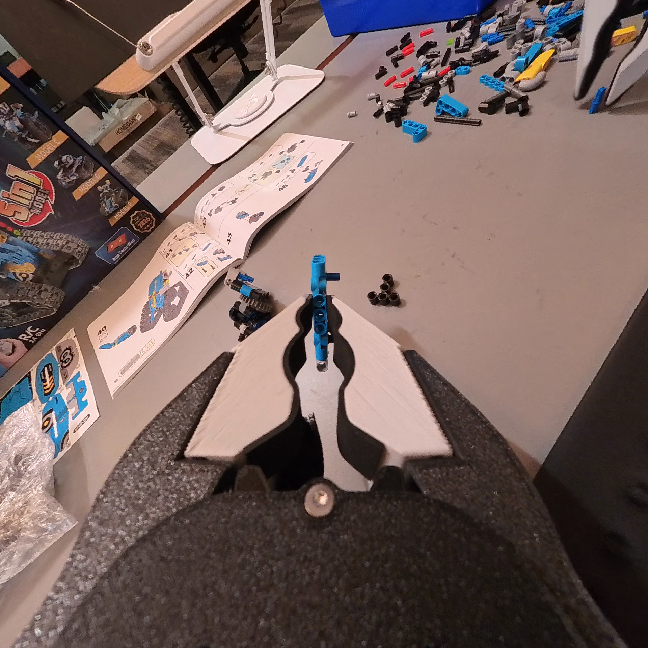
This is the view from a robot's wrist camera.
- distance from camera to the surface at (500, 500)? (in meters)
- about 0.055 m
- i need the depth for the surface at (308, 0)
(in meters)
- about 2.910 m
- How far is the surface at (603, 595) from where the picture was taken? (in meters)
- about 0.094 m
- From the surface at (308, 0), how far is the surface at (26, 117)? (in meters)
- about 4.205 m
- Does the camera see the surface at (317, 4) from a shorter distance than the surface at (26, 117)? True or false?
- false
